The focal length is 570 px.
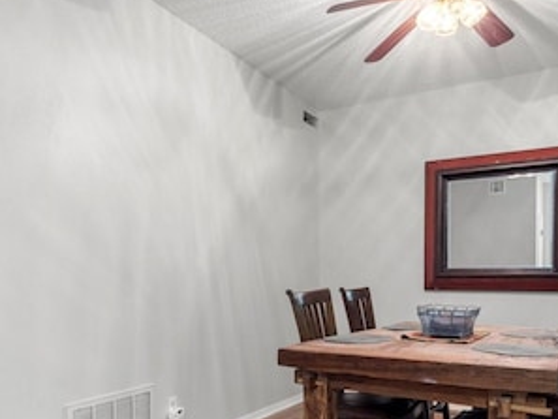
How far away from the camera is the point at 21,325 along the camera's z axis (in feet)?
7.66

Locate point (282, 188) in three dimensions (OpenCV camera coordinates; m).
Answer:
(0.01, -0.16, 4.76)

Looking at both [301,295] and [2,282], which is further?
[301,295]

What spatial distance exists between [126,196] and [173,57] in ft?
3.23

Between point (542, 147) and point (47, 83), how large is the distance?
3625mm

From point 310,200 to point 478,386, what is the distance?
3284 mm

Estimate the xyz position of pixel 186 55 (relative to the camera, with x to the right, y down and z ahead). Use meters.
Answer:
(-0.59, -0.95, 3.63)

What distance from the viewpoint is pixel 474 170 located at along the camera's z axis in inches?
190

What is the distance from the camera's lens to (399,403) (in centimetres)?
271

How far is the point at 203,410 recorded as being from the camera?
354 centimetres

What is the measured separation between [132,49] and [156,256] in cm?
115

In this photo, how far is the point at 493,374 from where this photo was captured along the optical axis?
203 centimetres

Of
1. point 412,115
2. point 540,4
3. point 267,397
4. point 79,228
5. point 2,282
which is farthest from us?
point 412,115

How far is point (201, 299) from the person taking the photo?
3.61 meters

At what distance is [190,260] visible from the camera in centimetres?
352

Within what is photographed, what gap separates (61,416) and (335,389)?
128cm

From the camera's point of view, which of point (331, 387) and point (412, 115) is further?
point (412, 115)

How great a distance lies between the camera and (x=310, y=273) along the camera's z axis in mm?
5150

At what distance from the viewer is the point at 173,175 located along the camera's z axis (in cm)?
342

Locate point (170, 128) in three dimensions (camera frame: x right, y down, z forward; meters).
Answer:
(-0.66, -0.48, 3.42)

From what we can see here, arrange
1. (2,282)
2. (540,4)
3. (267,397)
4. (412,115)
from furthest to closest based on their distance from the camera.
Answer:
1. (412,115)
2. (267,397)
3. (540,4)
4. (2,282)

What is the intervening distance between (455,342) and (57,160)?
2022mm

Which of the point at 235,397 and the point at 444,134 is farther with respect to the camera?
the point at 444,134
